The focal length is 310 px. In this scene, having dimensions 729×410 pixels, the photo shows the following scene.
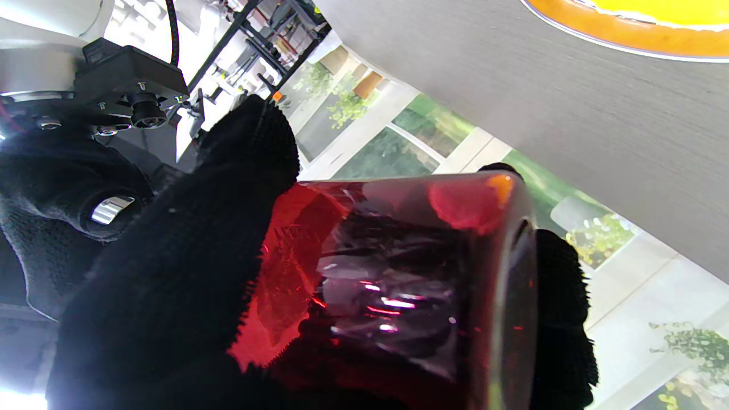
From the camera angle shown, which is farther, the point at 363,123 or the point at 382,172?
the point at 363,123

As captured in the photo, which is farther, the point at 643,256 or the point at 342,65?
the point at 342,65

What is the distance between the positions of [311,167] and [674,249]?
0.700 meters

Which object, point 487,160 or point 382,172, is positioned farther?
point 382,172

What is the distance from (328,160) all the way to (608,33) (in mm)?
642

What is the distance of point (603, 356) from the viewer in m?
0.385

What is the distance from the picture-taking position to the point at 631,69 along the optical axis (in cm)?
22.7

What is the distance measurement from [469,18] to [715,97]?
225mm

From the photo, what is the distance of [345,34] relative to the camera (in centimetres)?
79.8

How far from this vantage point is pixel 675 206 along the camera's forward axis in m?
0.310

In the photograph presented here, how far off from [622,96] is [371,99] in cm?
60.5

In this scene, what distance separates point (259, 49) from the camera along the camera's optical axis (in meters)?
1.917

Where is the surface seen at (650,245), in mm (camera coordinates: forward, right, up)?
(392, 375, -34)

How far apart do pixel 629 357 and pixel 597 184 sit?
21.5cm

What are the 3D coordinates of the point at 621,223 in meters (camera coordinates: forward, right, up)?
(0.416, 0.358, -0.007)

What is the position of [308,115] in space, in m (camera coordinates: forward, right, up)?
(0.917, -0.139, 0.300)

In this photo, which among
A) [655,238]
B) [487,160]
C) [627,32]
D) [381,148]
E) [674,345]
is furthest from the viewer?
[381,148]

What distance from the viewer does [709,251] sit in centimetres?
32.1

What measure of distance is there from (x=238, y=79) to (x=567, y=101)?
7.063 ft

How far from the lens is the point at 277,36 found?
76.34 inches

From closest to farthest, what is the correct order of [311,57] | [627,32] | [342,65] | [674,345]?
[627,32], [674,345], [342,65], [311,57]

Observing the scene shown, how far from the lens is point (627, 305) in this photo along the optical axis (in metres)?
0.387

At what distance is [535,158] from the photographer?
19.01 inches
